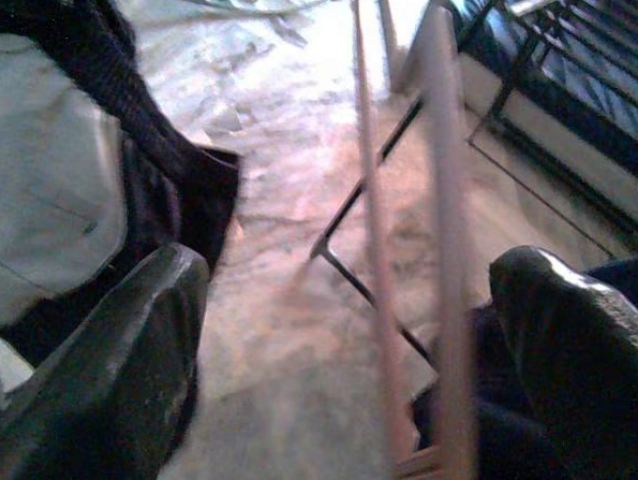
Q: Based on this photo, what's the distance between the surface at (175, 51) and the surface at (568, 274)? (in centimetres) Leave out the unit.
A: 121.0
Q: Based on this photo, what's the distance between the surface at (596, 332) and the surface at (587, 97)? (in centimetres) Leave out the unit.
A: 110.7
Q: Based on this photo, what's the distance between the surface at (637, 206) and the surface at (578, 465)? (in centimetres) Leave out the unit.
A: 113.9
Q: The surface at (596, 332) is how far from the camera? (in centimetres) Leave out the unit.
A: 6.7
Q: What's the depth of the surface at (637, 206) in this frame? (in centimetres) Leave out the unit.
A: 97.8
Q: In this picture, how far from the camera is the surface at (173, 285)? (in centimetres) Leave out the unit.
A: 7.7
